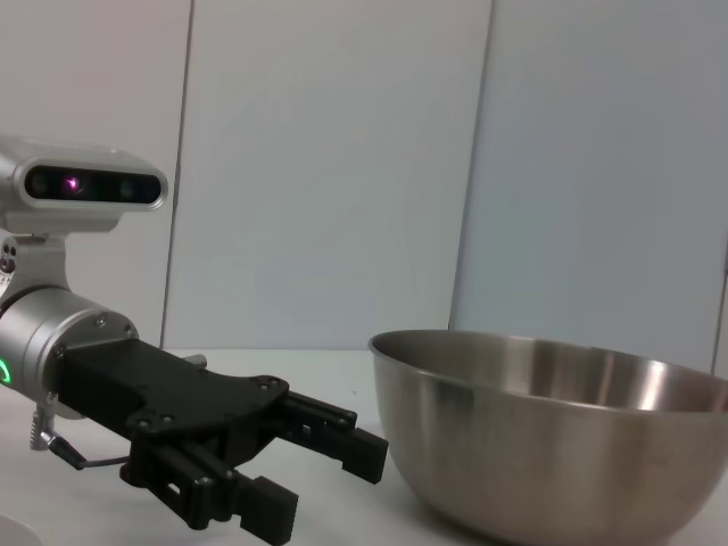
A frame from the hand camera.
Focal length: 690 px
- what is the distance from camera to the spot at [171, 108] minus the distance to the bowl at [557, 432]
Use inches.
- About 14.9 inches further away.
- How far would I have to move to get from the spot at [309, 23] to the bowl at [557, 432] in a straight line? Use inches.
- Straight line: 22.6 inches.
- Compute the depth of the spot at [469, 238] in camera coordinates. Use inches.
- Approximately 36.7 inches.
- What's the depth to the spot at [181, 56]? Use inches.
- It's 28.4 inches away.
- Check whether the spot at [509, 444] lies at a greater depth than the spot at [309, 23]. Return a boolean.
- False
